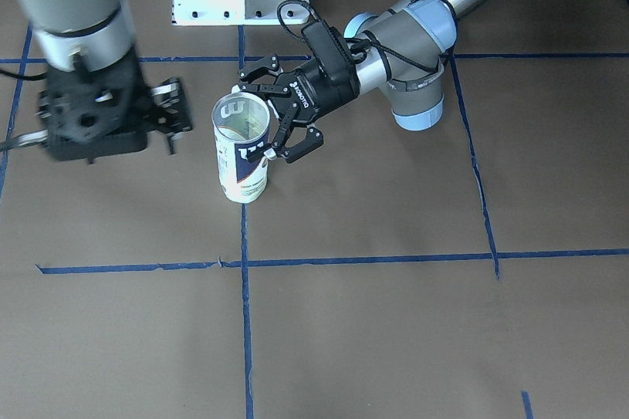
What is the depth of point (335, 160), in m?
0.92
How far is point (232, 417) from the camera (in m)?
0.75
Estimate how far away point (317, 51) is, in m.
0.64
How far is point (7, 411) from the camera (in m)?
0.73
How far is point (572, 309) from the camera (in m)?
0.83
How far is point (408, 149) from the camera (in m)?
0.93
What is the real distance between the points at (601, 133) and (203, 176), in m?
0.72
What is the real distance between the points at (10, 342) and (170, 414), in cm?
25.7
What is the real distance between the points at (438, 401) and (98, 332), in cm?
50.3
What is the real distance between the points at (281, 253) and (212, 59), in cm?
39.8
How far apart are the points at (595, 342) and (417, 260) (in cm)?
28.9
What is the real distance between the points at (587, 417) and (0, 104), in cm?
105.8
